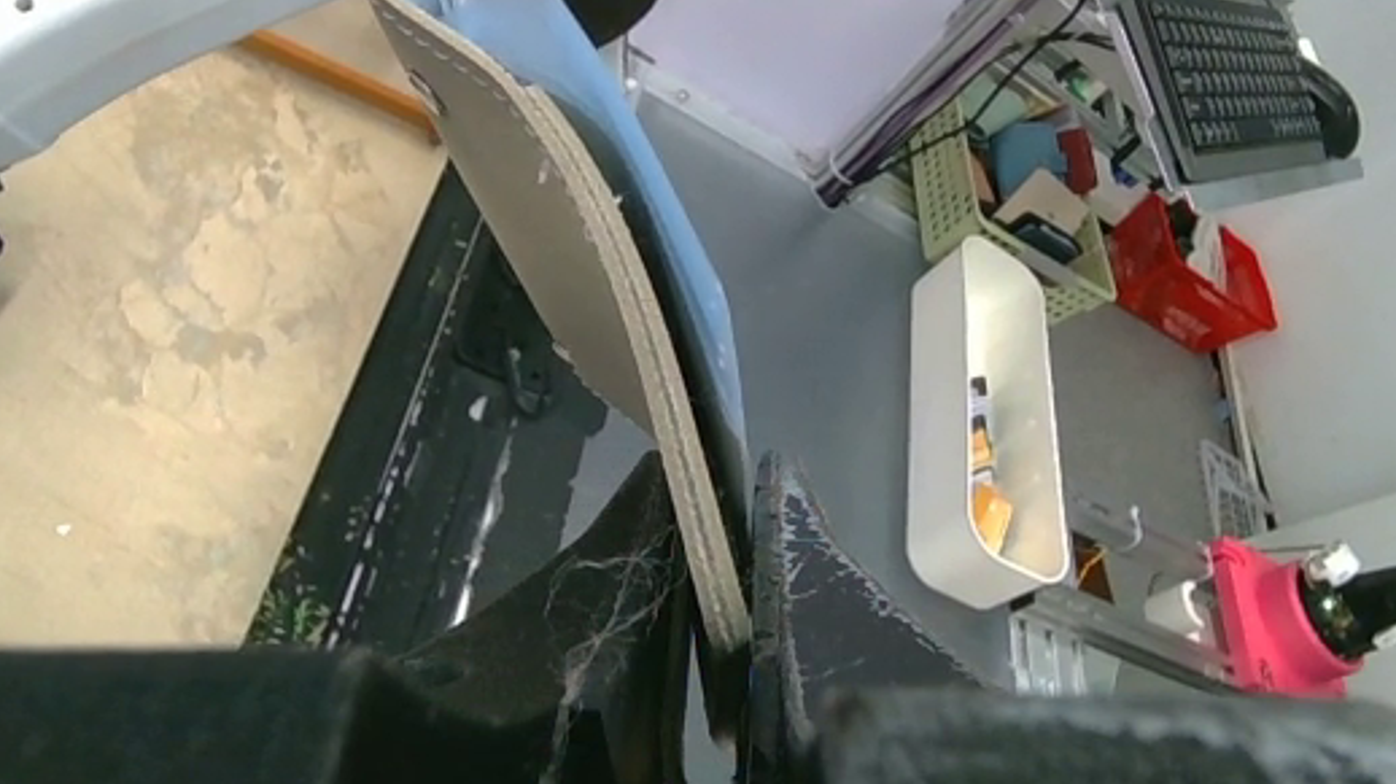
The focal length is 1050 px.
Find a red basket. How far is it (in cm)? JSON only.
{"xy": [1206, 316], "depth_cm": 319.2}
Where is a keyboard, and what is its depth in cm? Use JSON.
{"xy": [1222, 60], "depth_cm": 81.1}
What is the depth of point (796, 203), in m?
0.995
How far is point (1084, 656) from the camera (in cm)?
89.8
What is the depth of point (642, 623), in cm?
8.8
